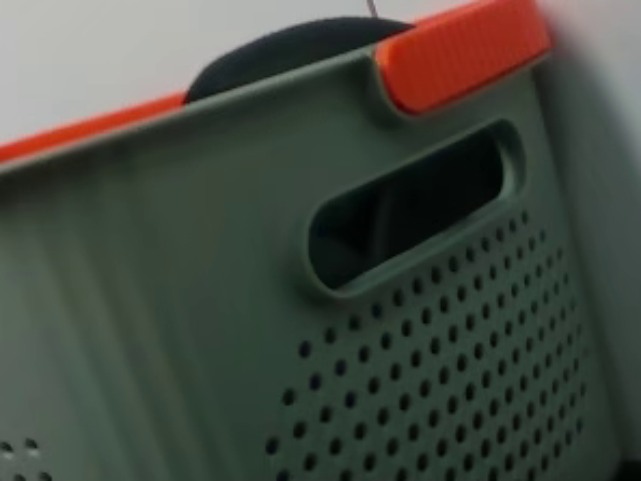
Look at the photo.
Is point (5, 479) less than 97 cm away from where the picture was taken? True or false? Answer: true
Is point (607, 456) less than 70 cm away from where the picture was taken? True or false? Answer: true
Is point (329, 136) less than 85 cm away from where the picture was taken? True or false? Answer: true
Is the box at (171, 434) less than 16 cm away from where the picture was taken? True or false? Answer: false
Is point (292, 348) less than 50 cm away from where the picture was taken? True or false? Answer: true
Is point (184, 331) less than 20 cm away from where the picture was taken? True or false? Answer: false
